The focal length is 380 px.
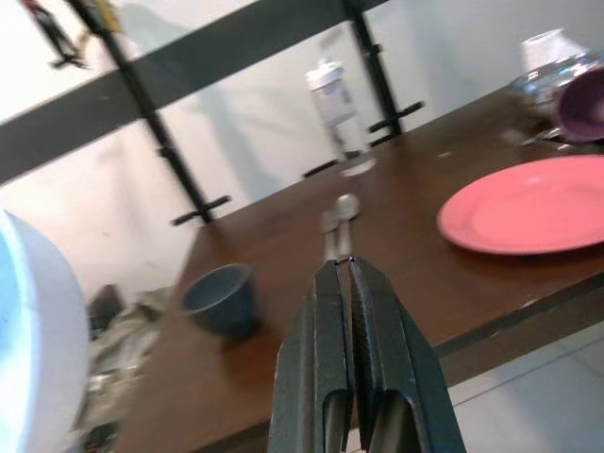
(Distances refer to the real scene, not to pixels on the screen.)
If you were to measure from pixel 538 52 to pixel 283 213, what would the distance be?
589 mm

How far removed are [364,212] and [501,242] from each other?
0.244 metres

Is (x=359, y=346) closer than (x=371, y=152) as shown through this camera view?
Yes

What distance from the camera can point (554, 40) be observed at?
0.725 meters

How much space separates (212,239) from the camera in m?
0.827

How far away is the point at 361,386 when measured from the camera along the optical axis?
0.074 meters

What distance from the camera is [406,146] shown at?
82.7 cm

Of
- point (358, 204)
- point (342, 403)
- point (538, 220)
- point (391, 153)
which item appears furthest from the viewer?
point (391, 153)

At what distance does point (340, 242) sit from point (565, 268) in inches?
10.88

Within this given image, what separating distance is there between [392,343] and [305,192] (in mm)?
766

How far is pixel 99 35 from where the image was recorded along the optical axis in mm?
1215

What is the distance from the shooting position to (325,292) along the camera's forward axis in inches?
3.40

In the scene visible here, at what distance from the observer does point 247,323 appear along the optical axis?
1.410 ft

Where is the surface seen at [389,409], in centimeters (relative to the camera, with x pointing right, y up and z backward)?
(1.5, -3.4, -6.7)

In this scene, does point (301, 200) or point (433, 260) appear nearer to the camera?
point (433, 260)

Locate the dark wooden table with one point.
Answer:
(425, 284)

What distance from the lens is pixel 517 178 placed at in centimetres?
47.7

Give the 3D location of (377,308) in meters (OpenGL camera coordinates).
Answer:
(0.016, -0.019, -0.082)
